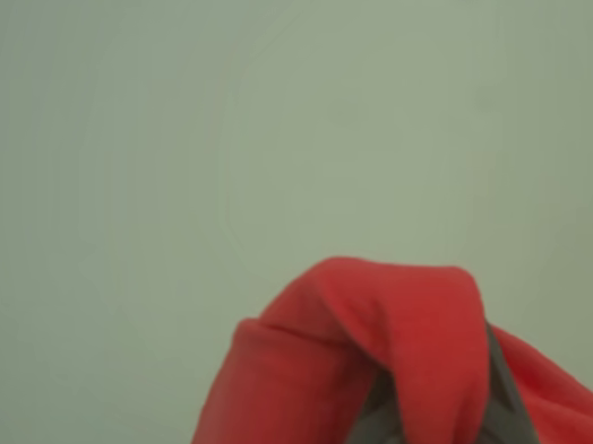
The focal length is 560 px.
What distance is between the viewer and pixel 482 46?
0.462 m

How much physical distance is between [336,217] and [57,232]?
210 mm

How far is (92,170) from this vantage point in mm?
484

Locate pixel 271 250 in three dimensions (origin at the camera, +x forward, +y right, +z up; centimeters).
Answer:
(50.0, -2.0, -2.4)

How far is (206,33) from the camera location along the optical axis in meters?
0.462

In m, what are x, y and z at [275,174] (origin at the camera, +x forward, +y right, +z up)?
(0.487, -0.014, 0.038)

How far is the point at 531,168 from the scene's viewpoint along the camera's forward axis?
19.14 inches

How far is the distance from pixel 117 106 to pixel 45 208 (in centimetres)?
9.4

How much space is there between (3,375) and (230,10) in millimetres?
339

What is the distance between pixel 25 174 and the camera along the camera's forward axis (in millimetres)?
483

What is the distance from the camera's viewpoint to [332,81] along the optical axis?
47.0 cm

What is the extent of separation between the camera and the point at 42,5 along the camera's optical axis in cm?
45.7

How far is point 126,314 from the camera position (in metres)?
0.508

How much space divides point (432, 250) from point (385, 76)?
6.02 inches

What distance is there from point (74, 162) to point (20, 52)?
77mm

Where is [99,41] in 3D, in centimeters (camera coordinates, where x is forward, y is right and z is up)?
(46.3, -13.0, 12.3)

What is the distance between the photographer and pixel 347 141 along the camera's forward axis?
0.482 m

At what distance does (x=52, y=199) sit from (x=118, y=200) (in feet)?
0.145
